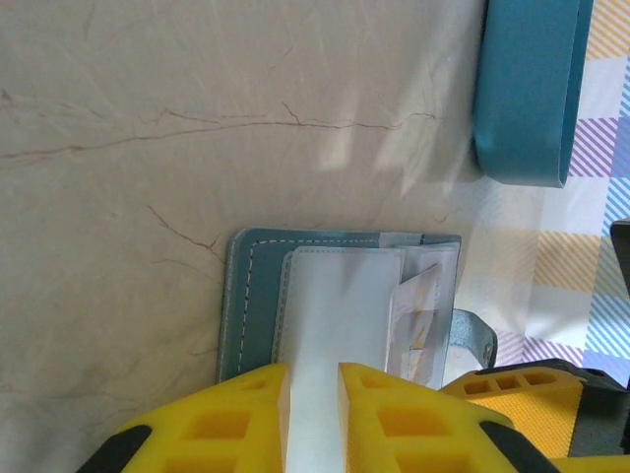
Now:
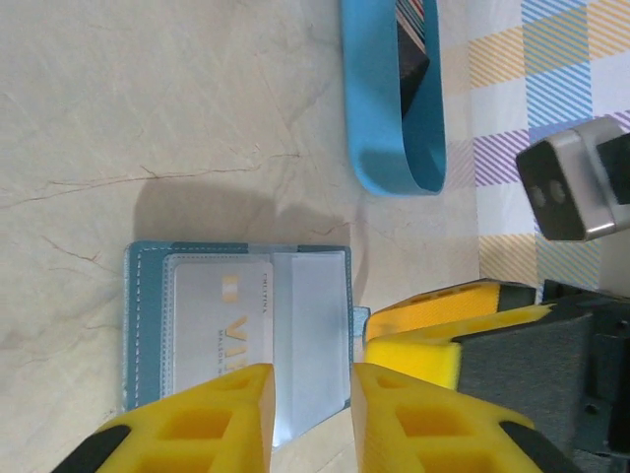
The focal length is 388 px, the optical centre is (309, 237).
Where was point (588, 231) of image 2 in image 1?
out of view
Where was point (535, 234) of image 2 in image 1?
[602, 236]
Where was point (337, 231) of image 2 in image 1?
[450, 218]
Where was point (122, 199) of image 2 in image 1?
[256, 153]
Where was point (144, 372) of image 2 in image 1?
hidden
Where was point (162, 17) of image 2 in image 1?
out of view
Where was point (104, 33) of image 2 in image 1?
out of view
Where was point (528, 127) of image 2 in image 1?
[618, 116]
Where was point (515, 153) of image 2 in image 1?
[596, 143]
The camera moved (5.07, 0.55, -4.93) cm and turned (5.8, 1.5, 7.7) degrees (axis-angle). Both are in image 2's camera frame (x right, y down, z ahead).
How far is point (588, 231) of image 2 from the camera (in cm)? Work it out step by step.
Match in image 1: out of view, so can't triangulate
Estimated depth ≈ 13.9 cm
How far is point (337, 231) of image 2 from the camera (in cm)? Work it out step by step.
Match in image 1: (450, 218)
Lens distortion: small
Without the rotation = (450, 218) rotated by (-5.8, -1.5, -7.7) degrees = (437, 239)
Disparity in x = 437 - 337 = 100 px
Pixels from centre = 437 - 309 = 128 px
Depth = (focal length × move right - pixels from centre × move ahead) / disparity = (388 × 5.07 - 128 × (-4.93)) / 100 = (1967.16 - (-631.04)) / 100 = 2598.2 / 100 = 26.0 cm
